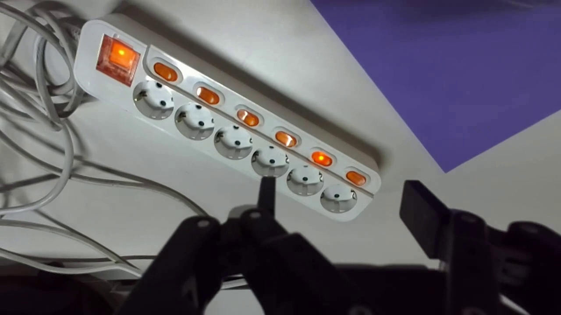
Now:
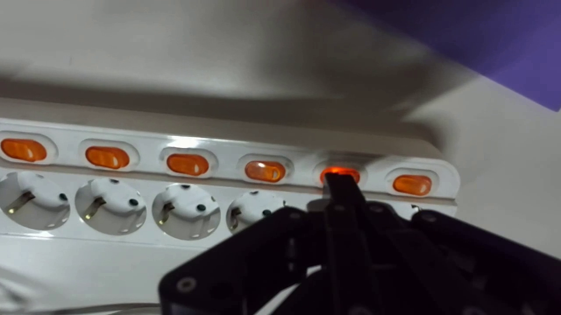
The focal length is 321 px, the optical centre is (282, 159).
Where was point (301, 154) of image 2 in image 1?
[308, 138]
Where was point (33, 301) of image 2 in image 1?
[92, 154]
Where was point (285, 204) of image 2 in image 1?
[286, 160]
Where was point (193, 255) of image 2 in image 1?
[211, 168]
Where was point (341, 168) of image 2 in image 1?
[324, 154]
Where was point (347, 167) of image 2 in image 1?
[328, 155]
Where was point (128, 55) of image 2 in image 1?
[238, 43]
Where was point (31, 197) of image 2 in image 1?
[144, 95]
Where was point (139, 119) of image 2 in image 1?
[230, 81]
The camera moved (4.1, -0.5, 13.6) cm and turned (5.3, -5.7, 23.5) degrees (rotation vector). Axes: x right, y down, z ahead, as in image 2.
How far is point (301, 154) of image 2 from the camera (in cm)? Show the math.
In image 1: (308, 138)
Lens distortion: small
Without the rotation = (308, 138) rotated by (-5.3, 5.7, -23.5) degrees = (335, 152)
Disparity in x = 335 - 301 = 34 px
Pixels from centre = 335 - 282 = 53 px
Depth = (focal length * move right - pixels from centre * move ahead) / disparity = (321 * 4.1 - 53 * 13.6) / 34 = (1316.1 - 720.8) / 34 = 595.3 / 34 = 17.5 cm
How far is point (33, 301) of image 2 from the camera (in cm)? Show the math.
In image 1: (92, 154)
Lens distortion: small
Without the rotation = (92, 154) rotated by (-5.3, 5.7, -23.5) degrees = (149, 250)
Disparity in x = 149 - 33 = 116 px
Pixels from centre = 149 - 282 = -133 px
Depth = (focal length * move right - pixels from centre * move ahead) / disparity = (321 * 4.1 - (-133) * 13.6) / 116 = (1316.1 - (-1808.8)) / 116 = 3124.9 / 116 = 26.9 cm
